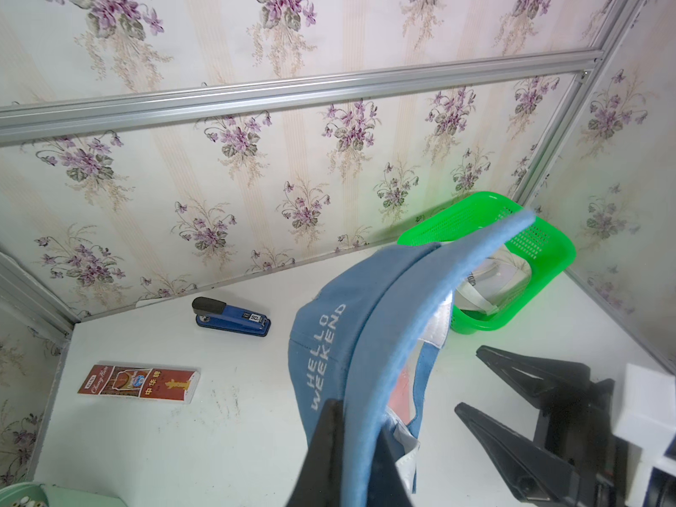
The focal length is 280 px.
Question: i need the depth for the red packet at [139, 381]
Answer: 53.1 cm.

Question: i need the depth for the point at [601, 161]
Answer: 65.5 cm.

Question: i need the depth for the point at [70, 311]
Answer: 63.4 cm.

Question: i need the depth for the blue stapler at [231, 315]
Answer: 57.9 cm.

